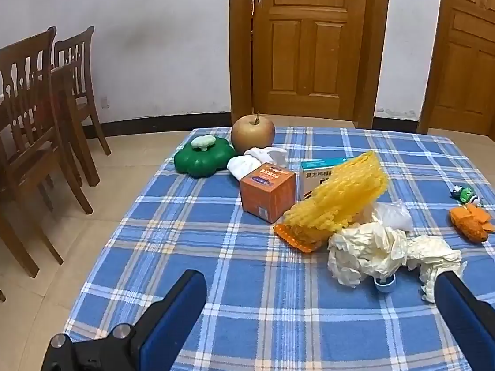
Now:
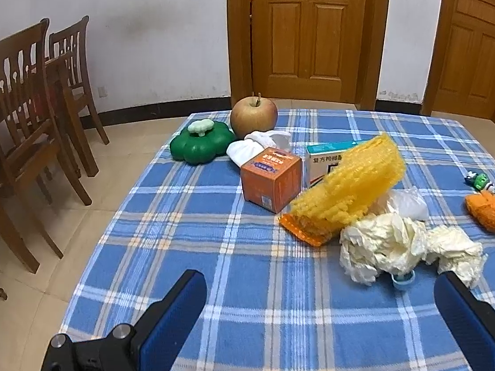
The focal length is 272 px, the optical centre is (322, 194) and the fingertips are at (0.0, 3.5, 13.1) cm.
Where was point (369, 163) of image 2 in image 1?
[352, 177]
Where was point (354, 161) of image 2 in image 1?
[339, 176]
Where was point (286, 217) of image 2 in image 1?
[280, 227]
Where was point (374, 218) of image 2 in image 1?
[358, 226]
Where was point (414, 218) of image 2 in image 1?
[395, 227]
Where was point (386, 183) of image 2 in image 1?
[368, 196]
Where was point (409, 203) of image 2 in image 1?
[393, 214]
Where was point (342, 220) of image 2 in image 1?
[329, 228]
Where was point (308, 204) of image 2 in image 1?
[299, 215]
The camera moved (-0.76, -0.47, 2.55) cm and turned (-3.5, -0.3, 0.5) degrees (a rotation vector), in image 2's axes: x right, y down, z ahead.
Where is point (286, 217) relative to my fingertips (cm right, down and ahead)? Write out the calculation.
In image 1: (280, 227)
Lens distortion: small
Corrected for the turn = (280, 227) rotated by (3.5, 0.3, -0.5) degrees = (282, 211)
Shift in y = 211 − 217 = -6 px, too small to triangulate
Estimated depth ≈ 25.9 cm
Right of the camera = (x − centre x) × depth ÷ focal length = (286 − 322) × 25.9 ÷ 272 = -3.4 cm
Down from the camera = (y − centre y) × depth ÷ focal length = (217 − 194) × 25.9 ÷ 272 = 2.2 cm
From the fingertips = (right, down, depth) − fingertips = (-3.4, 2.2, 25.9) − (0.0, 3.5, 13.1) = (-3.4, -1.3, 12.8) cm
Between the fingers? no
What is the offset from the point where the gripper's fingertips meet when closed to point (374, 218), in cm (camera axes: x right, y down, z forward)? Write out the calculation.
In image 1: (358, 226)
Lens distortion: small
Corrected for the turn = (358, 226) rotated by (3.5, 0.3, -0.5) degrees = (359, 209)
Shift in x = 359 − 374 = -15 px
Pixels from centre = 359 − 322 = 37 px
Depth = (focal length × move right − pixels from centre × move ahead) ÷ shift = (272 × (-0.76) − 37 × 2.55) ÷ (-15) = (-206.72 − 94.35) ÷ (-15) = -301.07 ÷ (-15) = 20.1 cm
Right of the camera = (x − centre x) × depth ÷ focal length = (374 − 322) × 20.1 ÷ 272 = 3.8 cm
Down from the camera = (y − centre y) × depth ÷ focal length = (218 − 194) × 20.1 ÷ 272 = 1.8 cm
From the fingertips = (right, down, depth) − fingertips = (3.8, 1.8, 20.1) − (0.0, 3.5, 13.1) = (3.8, -1.7, 7.0) cm
Between the fingers? no
